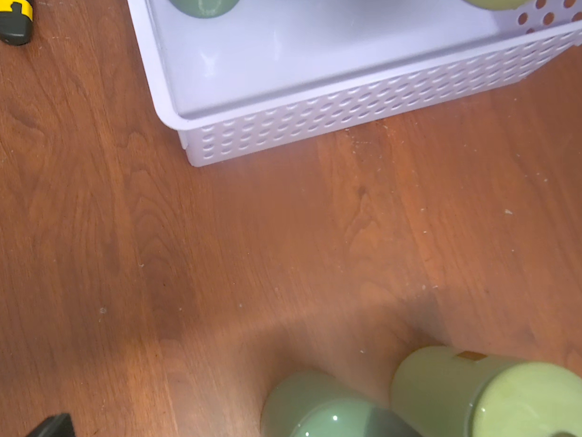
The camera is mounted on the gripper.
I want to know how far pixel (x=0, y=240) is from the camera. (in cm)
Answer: Approximately 21.6 cm.
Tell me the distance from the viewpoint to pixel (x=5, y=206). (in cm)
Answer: Approximately 22.2 cm.
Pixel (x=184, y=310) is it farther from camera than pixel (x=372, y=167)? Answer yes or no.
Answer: No.
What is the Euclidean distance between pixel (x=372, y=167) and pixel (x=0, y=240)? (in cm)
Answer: Approximately 32.1 cm.
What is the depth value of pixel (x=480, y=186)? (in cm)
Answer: Approximately 32.1 cm.
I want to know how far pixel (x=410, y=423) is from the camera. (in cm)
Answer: Approximately 23.9 cm.
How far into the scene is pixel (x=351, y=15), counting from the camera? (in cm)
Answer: Approximately 32.8 cm.
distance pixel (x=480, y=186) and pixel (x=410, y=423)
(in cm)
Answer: Approximately 19.6 cm.
